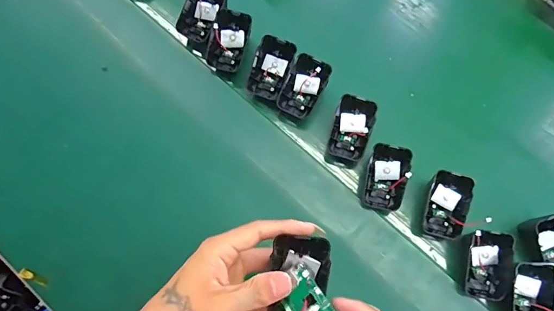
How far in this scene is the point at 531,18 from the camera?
522 millimetres

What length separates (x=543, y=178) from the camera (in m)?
0.46

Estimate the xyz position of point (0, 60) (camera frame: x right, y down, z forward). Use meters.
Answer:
(-0.337, -0.115, 0.490)

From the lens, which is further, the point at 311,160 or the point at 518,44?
the point at 518,44

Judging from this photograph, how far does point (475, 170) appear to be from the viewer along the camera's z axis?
0.50 m

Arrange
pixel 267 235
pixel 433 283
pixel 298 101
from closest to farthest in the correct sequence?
pixel 267 235, pixel 433 283, pixel 298 101

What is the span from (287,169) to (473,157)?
271 mm

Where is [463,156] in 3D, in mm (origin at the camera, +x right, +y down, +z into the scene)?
(263, 2, 509)

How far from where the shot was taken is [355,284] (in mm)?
379

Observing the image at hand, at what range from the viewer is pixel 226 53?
0.47 metres

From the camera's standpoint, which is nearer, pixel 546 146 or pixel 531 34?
pixel 546 146

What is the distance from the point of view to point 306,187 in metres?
0.42

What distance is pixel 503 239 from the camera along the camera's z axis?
368 millimetres

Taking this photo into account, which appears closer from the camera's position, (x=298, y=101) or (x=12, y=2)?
(x=298, y=101)

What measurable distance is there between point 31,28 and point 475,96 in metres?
0.59

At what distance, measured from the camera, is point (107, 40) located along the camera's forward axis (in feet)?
1.58

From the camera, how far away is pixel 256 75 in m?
0.45

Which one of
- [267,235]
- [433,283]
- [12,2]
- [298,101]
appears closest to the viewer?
[267,235]

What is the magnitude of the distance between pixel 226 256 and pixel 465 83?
43.1 centimetres

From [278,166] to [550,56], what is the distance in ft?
1.33

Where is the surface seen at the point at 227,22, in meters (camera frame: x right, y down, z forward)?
(-0.058, -0.158, 0.461)

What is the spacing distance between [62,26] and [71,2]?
0.103ft

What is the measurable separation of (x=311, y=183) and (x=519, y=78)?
1.097ft
